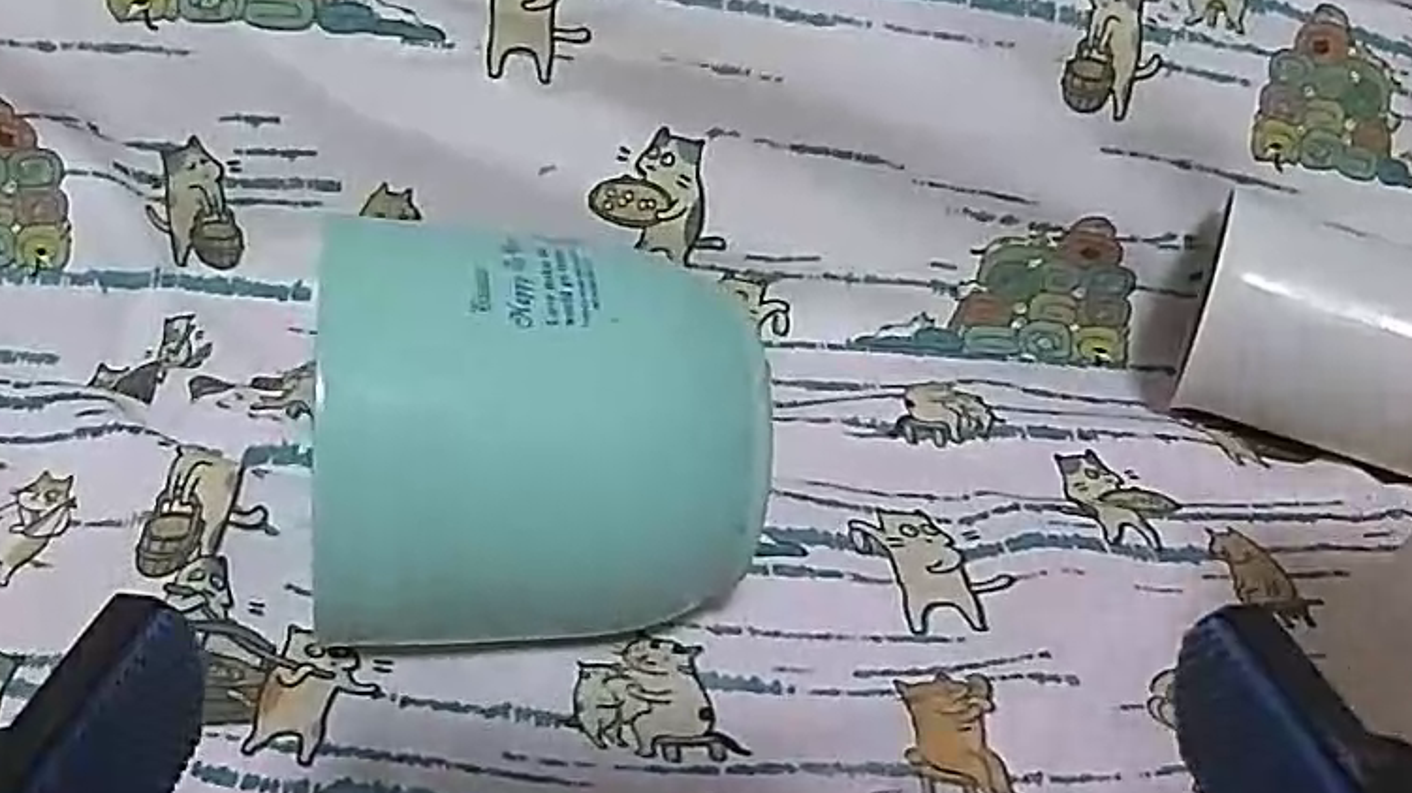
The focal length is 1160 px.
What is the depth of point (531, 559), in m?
0.22
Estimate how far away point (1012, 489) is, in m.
0.33
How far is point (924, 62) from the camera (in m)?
0.37
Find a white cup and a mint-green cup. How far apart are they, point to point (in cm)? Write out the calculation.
White cup: pixel (1349, 344), depth ≈ 33.5 cm
Mint-green cup: pixel (546, 421), depth ≈ 21.1 cm
Offset across the image ≈ 24.4 cm
Depth offset = 33.5 − 21.1 = 12.4 cm
Straight-line distance = √(offset across the image² + depth offset²) = √(24.4² + 12.4²) = 27.4 cm
